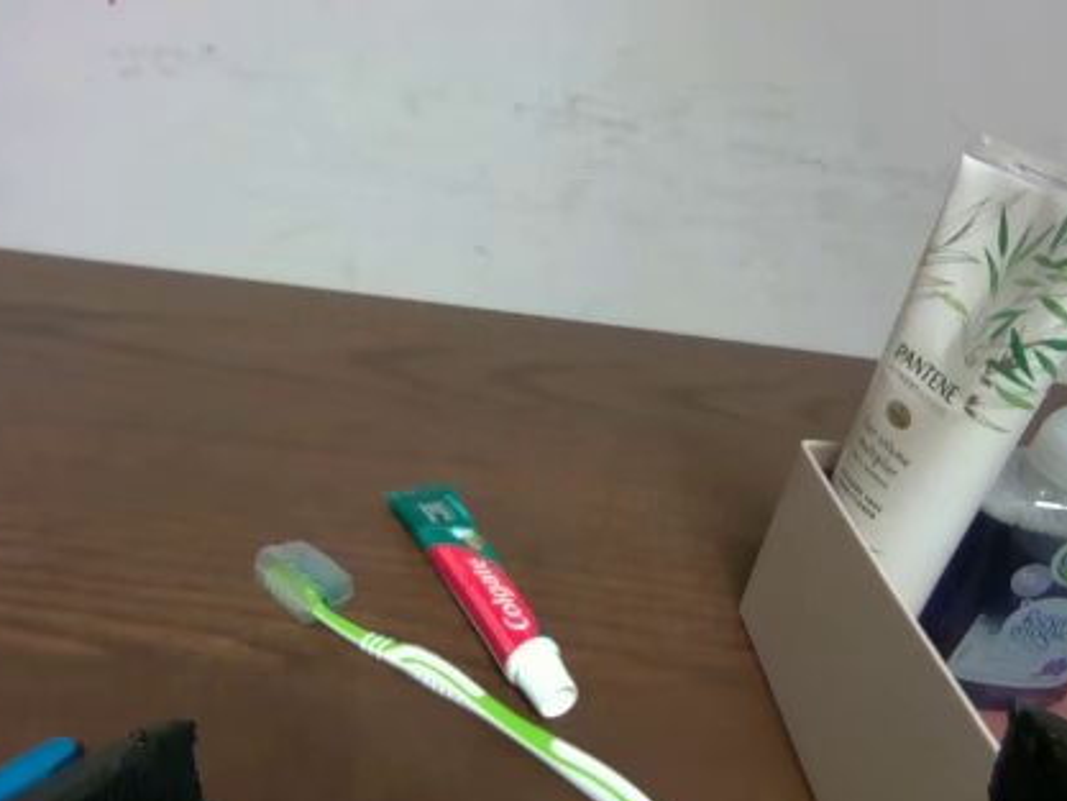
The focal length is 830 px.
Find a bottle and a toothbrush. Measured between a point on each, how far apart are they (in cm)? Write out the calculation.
Bottle: at (1040, 229), depth ~ 23.8 cm
Toothbrush: at (305, 579), depth ~ 32.6 cm
Gap across the image ~ 26.6 cm
Depth gap = 32.6 - 23.8 = 8.8 cm
Straight-line distance = sqrt(gap across the image**2 + depth gap**2) = sqrt(26.6**2 + 8.8**2) = 28.0 cm
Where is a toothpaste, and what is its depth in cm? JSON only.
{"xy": [431, 510], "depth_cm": 37.6}
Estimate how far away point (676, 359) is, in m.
0.594
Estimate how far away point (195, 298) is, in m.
0.541
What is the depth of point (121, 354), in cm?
46.6
